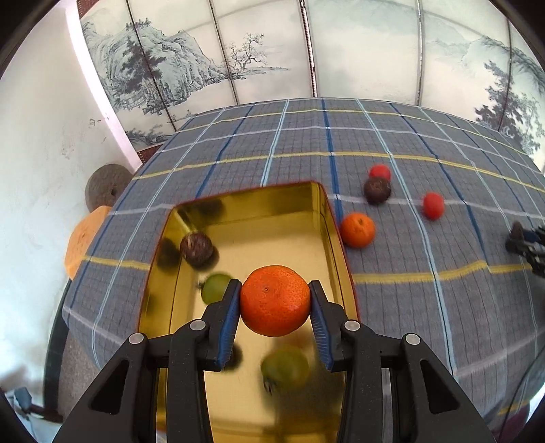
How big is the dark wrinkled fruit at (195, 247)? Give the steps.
Physical size ≈ 3.9 cm
Endpoints: (185, 235), (208, 262)
Size in pixels = √((208 - 185)² + (262 - 235)²) = 35 px
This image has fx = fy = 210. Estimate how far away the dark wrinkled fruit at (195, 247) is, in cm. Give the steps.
Distance = focal length · physical size / size in pixels = 210 · 3.9 / 35 = 23.4 cm
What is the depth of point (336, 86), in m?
0.723
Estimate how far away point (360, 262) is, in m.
0.197
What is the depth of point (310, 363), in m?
0.149
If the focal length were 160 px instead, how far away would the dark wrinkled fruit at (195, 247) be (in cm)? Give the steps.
Distance = focal length · physical size / size in pixels = 160 · 3.9 / 35 = 17.8 cm
